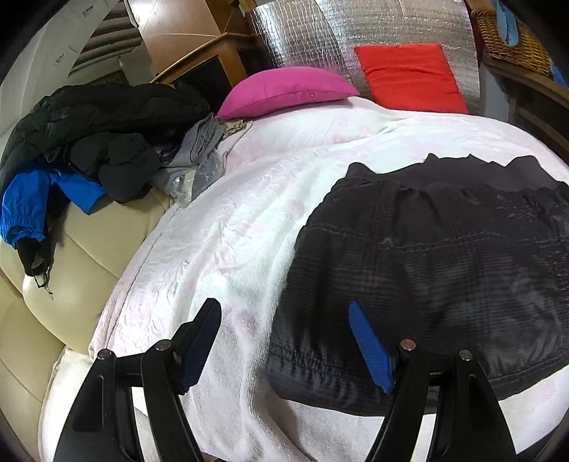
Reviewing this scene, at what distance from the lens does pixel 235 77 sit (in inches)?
26.64

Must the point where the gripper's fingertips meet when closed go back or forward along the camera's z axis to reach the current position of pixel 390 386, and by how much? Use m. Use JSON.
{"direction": "back", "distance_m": 0.073}

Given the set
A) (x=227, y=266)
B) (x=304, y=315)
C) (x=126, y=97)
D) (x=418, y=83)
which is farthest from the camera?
(x=418, y=83)

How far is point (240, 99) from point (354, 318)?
2.055 feet

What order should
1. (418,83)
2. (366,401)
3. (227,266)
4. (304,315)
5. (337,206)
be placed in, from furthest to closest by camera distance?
(418,83), (227,266), (337,206), (304,315), (366,401)

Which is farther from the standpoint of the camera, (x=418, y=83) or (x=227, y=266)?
(x=418, y=83)

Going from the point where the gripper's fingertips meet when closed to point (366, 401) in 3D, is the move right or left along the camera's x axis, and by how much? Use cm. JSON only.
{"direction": "right", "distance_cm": 5.0}

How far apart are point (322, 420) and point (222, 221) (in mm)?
340

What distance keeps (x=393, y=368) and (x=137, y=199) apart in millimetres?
609

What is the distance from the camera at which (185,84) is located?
2.062ft

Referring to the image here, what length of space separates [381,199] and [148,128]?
22.56 inches

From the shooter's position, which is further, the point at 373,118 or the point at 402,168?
the point at 373,118

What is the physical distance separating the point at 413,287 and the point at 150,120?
635 millimetres

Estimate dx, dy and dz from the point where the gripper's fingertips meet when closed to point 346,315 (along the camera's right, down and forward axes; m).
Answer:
(0.043, 0.014, 0.008)

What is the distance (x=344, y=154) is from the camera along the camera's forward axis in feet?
1.343

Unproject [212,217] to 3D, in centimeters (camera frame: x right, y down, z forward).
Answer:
(-14.0, -5.2, 41.1)

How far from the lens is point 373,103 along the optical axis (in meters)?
0.533

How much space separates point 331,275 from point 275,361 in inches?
2.97

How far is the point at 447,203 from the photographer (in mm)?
169

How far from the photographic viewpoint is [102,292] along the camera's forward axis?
355 millimetres

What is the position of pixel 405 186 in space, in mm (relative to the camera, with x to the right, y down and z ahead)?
(148, -70, 228)

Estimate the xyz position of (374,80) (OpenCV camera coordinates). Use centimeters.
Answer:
(34.5, -61.9, 60.2)

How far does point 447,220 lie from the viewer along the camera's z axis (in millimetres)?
154

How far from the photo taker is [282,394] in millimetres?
130

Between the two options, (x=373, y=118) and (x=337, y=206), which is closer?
(x=337, y=206)

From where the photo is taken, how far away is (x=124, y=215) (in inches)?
17.12

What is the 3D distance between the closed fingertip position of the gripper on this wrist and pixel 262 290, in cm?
12.0
